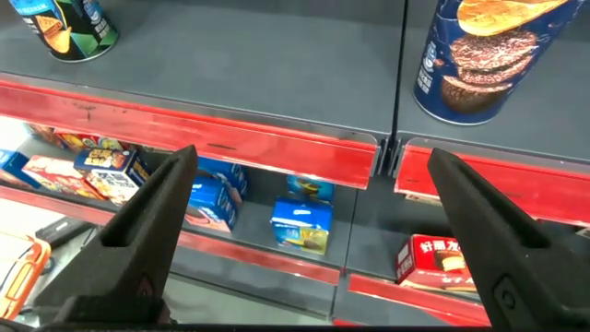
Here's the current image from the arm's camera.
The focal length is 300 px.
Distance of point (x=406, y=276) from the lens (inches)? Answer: Looks like 21 inches.
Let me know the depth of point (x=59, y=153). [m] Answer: About 0.76 metres from the camera.
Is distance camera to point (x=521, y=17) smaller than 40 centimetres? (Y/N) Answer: Y
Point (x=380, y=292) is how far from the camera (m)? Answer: Depth: 0.59 metres.
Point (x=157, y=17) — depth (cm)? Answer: Estimated at 33 centimetres.
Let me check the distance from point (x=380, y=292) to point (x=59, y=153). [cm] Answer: ~84 centimetres
